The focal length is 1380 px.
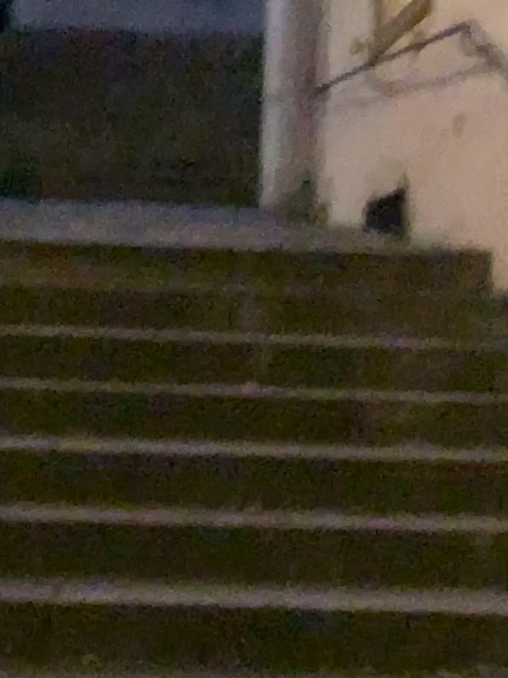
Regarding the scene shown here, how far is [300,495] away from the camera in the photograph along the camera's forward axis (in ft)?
13.1

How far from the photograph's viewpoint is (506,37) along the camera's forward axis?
507 centimetres

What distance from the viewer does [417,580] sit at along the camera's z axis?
3.71 meters

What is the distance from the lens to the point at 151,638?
349cm

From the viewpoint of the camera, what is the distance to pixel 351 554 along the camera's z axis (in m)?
3.73
